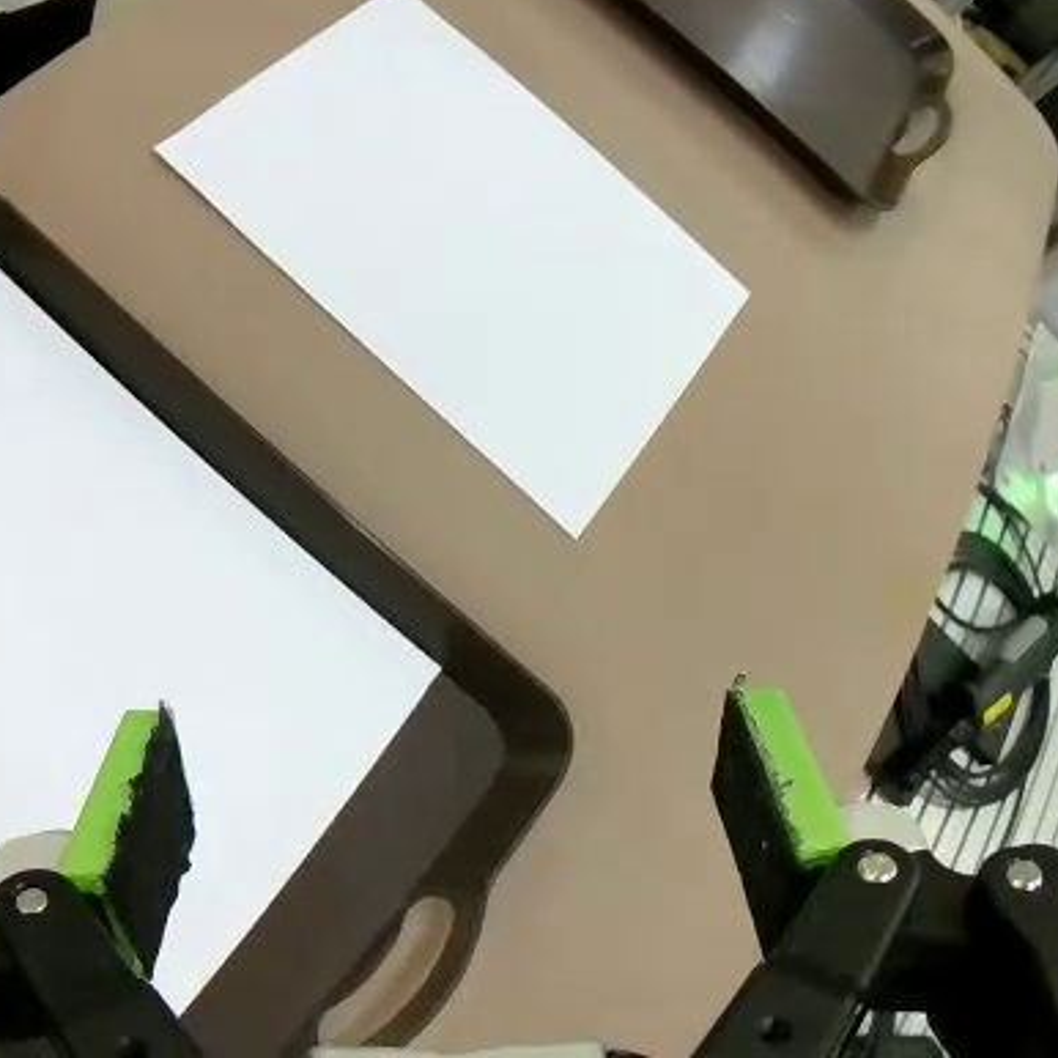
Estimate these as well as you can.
the single sheet length	0.296 m
estimated depth of the single sheet	0.525 m
